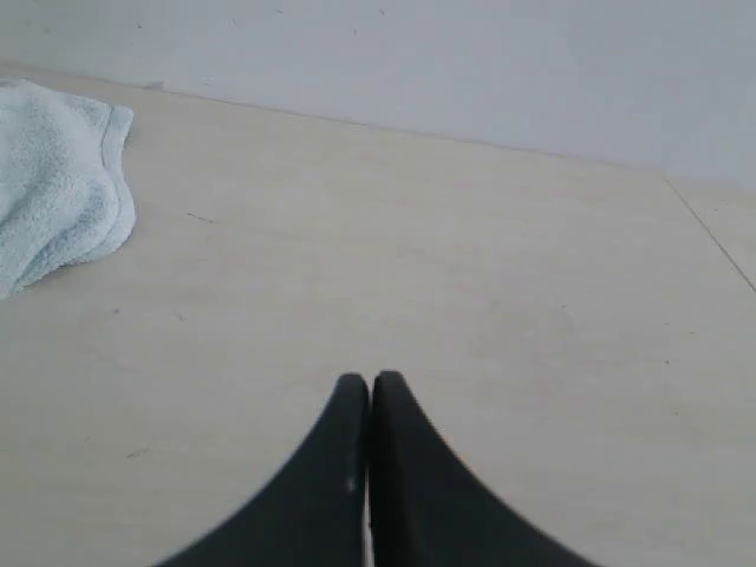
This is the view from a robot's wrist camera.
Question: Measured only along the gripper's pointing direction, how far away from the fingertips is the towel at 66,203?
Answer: Around 31.5 centimetres.

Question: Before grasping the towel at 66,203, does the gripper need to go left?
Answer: Yep.

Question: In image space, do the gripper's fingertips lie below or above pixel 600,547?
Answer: Above.

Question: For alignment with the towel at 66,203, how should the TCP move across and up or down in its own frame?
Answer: 22.0 centimetres left, then 4.0 centimetres down.

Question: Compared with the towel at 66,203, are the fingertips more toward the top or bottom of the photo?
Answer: Bottom.

